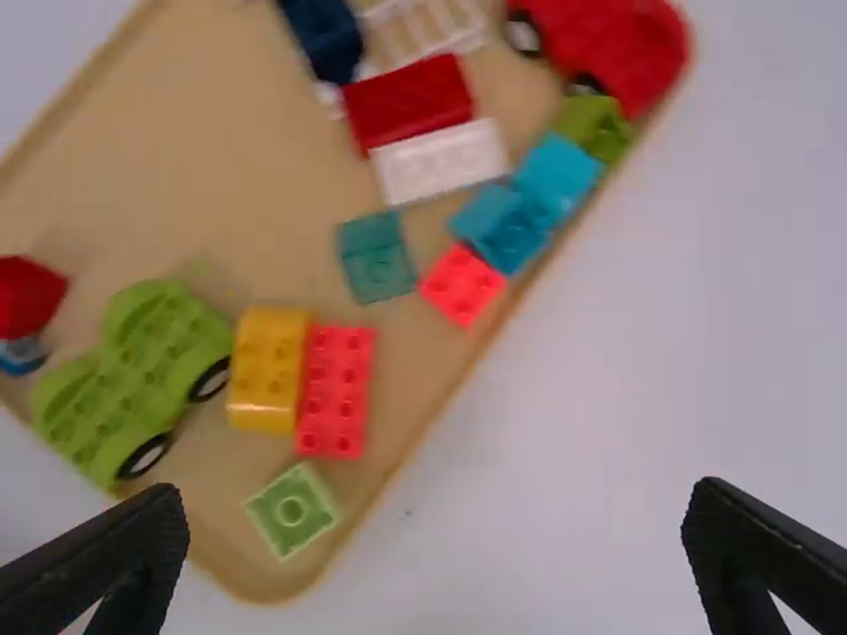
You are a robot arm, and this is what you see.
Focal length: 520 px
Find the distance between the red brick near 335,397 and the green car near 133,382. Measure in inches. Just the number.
3.7
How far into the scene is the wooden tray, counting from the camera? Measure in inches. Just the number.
11.1
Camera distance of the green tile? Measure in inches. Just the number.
9.3
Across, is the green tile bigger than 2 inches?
No
